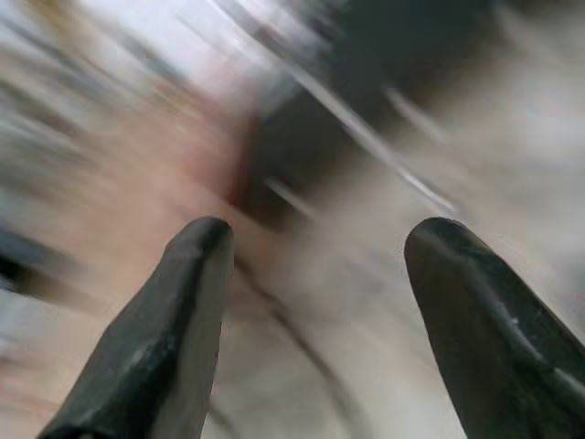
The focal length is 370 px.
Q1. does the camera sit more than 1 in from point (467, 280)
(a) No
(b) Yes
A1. b

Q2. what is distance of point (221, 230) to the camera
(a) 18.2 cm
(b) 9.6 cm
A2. b

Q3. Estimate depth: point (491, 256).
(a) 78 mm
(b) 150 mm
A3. a

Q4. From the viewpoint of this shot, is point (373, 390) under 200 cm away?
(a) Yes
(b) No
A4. a

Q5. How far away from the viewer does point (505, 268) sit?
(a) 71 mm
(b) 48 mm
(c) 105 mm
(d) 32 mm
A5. a

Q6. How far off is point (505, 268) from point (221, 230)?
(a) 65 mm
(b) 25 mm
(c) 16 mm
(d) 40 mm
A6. a

